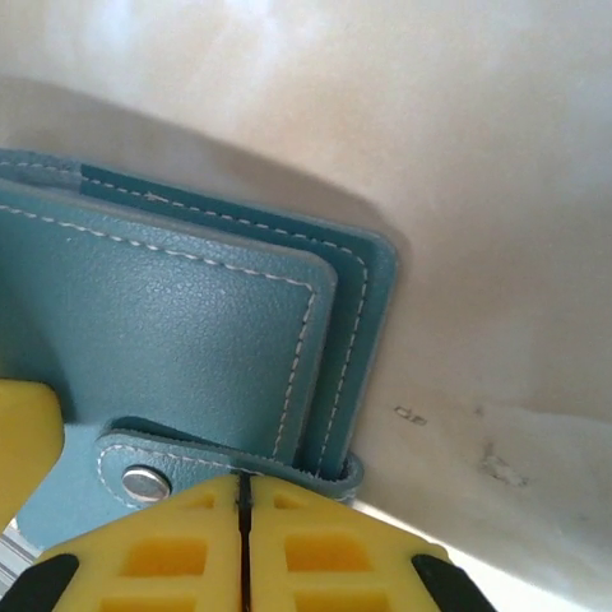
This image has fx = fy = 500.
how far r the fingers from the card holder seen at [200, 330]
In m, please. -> 0.036 meters
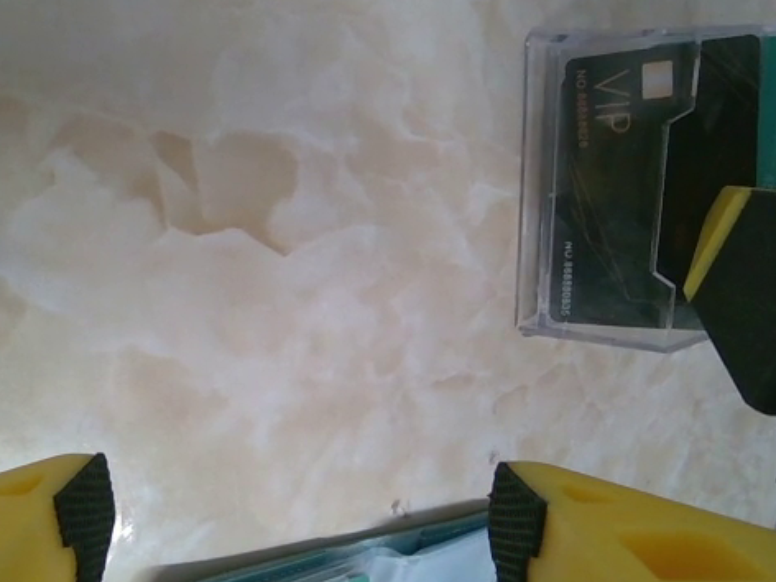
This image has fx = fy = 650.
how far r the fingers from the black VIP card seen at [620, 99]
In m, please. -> 0.173 meters
